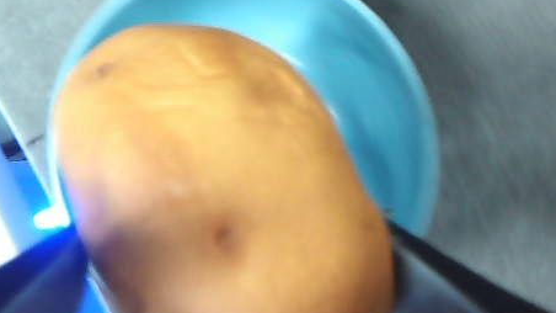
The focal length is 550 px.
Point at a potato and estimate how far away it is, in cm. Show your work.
Location: (225, 212)
Edge pixels: (103, 281), (346, 152)
Size in pixels = √((346 − 103)² + (281 − 152)²) = 275 px
True size ≈ 4.7 cm
Depth = focal length × true size / size in pixels = 550 × 4.7 / 275 = 9.4 cm
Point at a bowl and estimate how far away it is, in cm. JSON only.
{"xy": [379, 93], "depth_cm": 20.6}
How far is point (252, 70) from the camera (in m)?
0.100
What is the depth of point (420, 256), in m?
0.093
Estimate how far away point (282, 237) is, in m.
0.085
